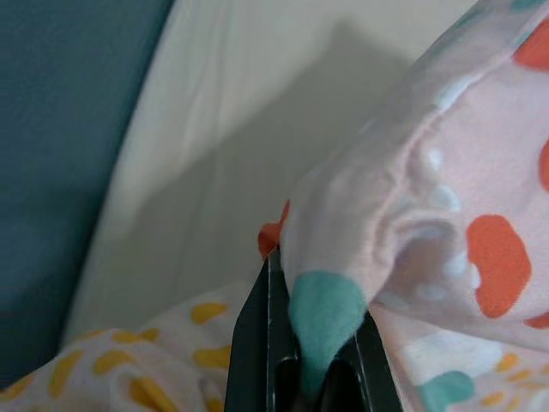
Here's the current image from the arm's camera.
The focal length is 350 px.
**Question:** Which lies at the greater depth: pixel column 483, row 383 or pixel column 365, row 377?
**Answer:** Pixel column 483, row 383 sits farther back.

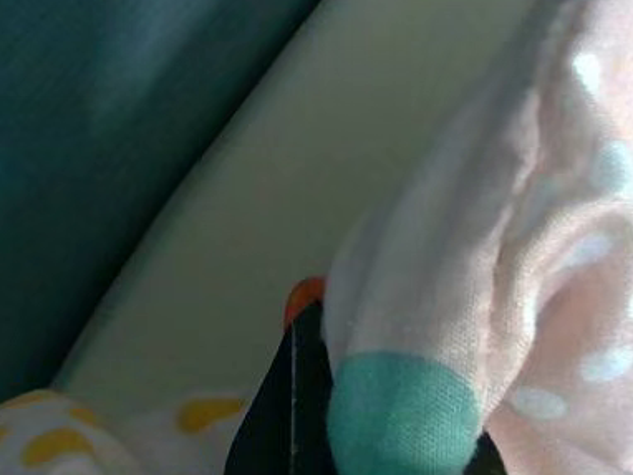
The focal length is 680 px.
**Question:** Which lies at the greater depth: pixel column 580, row 263 or pixel column 7, row 184?
**Answer:** Pixel column 7, row 184 sits farther back.

